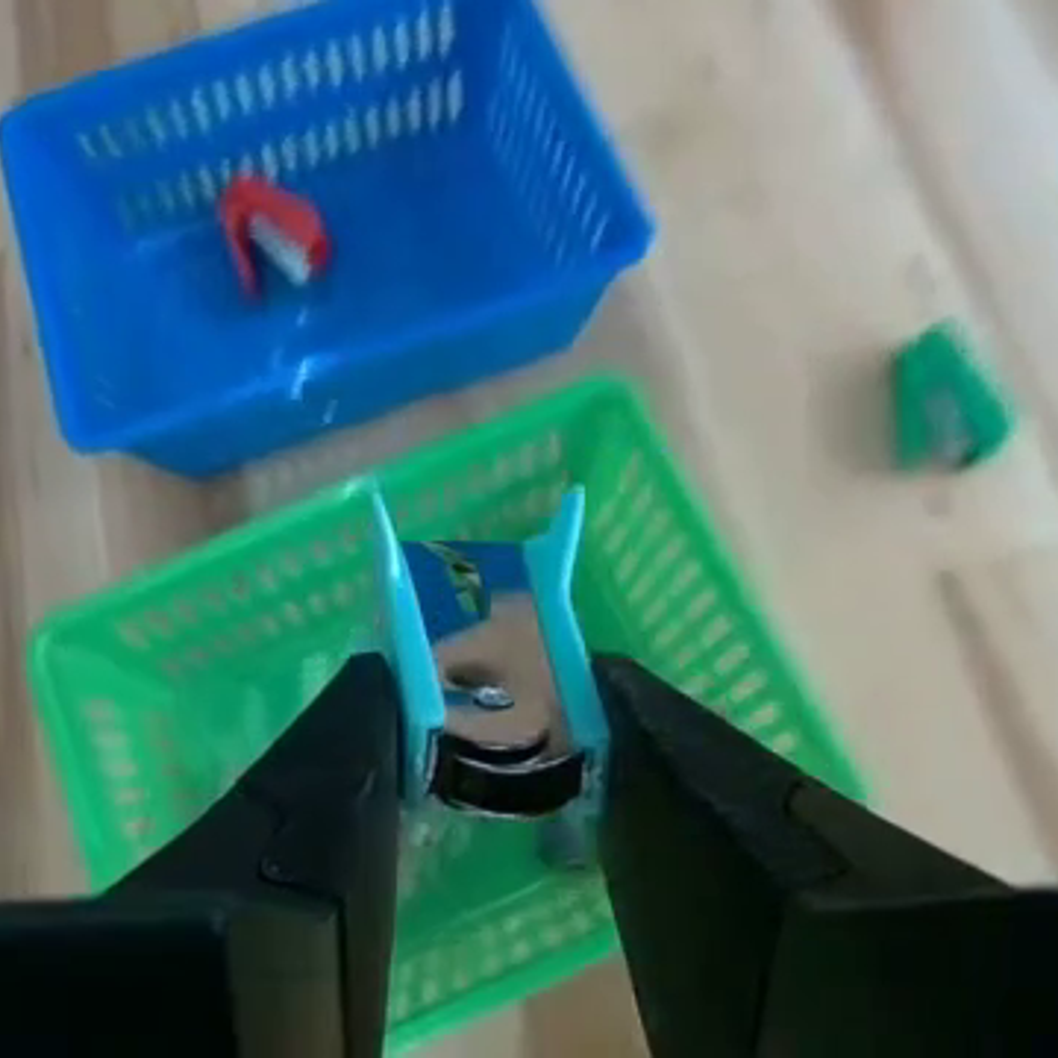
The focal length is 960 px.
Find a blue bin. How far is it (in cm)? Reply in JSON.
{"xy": [401, 104], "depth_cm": 30.1}
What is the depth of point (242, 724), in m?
0.260
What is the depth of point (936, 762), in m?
0.241
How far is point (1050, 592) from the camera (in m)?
0.251
